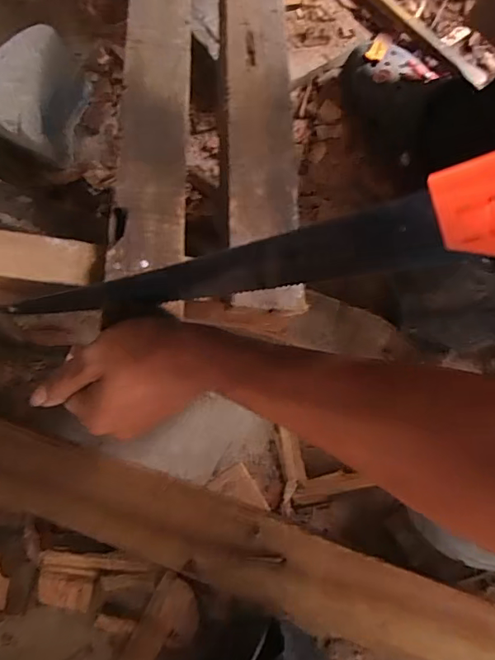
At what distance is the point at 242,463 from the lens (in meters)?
0.476

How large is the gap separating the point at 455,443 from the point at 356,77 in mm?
453

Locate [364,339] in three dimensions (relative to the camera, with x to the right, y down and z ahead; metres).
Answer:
(0.113, 0.006, 0.470)

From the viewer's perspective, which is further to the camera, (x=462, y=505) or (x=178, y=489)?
(x=178, y=489)

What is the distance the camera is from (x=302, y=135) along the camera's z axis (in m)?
0.544

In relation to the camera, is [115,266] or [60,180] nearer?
[115,266]

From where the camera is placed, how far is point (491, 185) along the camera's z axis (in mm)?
214

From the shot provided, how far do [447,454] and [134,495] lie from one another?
0.927ft

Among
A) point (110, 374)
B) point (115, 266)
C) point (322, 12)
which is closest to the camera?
point (110, 374)

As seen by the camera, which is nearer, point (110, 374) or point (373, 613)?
point (110, 374)

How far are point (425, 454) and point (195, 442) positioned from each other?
289mm

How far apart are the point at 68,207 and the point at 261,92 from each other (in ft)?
0.757

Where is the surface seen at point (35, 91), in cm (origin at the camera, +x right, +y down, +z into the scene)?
(-22.2, -25.2, 47.3)

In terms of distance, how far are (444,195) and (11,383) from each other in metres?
0.423

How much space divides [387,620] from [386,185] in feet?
1.307

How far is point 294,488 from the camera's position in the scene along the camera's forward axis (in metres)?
0.467

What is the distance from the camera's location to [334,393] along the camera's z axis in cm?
26.0

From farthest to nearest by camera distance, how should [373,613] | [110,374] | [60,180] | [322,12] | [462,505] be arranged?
1. [322,12]
2. [60,180]
3. [373,613]
4. [110,374]
5. [462,505]

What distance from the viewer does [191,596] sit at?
437 mm

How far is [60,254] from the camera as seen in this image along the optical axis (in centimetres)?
36.0

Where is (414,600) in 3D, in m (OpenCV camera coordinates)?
(0.134, 0.212, 0.417)

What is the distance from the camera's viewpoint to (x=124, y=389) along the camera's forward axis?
315mm

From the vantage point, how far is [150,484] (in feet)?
1.396
